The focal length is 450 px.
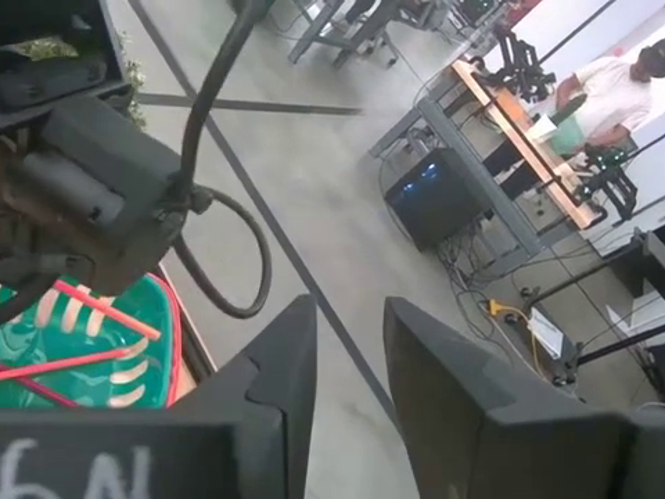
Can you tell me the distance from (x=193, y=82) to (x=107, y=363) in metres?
2.293

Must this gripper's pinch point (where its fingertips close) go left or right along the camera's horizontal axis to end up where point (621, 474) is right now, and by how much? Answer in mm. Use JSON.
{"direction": "right", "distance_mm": 19}

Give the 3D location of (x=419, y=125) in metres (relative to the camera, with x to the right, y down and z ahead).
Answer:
(0.628, -0.909, 3.308)

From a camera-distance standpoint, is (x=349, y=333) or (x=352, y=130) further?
(x=352, y=130)

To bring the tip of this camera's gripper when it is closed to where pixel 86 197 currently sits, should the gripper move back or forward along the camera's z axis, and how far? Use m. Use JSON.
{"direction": "forward", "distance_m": 0.069}

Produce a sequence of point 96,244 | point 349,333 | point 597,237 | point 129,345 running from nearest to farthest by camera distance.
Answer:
point 96,244, point 129,345, point 349,333, point 597,237

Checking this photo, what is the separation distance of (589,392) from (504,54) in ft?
8.131

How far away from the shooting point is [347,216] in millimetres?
2703

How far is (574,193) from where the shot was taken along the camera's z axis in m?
2.790

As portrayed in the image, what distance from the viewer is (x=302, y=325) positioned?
3.46 inches

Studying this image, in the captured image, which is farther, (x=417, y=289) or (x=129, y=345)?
(x=417, y=289)

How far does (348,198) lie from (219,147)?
0.905 meters

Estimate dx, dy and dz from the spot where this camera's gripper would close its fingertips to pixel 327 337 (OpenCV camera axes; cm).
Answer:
(-3.0, 37.9, 192.0)

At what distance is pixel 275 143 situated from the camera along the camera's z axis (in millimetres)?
2625

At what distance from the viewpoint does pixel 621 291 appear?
3.864 metres

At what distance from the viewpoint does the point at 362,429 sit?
1872mm

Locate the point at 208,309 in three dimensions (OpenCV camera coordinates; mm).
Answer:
(-470, 227, 1665)

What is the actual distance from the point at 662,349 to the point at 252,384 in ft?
15.543

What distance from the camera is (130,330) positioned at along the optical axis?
49.0 cm

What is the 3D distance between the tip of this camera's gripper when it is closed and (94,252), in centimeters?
13.4

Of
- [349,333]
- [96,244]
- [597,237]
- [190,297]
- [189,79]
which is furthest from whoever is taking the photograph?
[597,237]

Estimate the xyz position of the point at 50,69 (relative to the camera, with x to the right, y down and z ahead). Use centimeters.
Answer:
(-11.8, -7.5, 17.9)

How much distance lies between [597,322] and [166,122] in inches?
148.43

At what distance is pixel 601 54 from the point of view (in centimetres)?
313.8

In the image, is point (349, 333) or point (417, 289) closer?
point (349, 333)

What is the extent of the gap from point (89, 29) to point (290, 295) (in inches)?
72.79

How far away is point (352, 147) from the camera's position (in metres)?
3.262
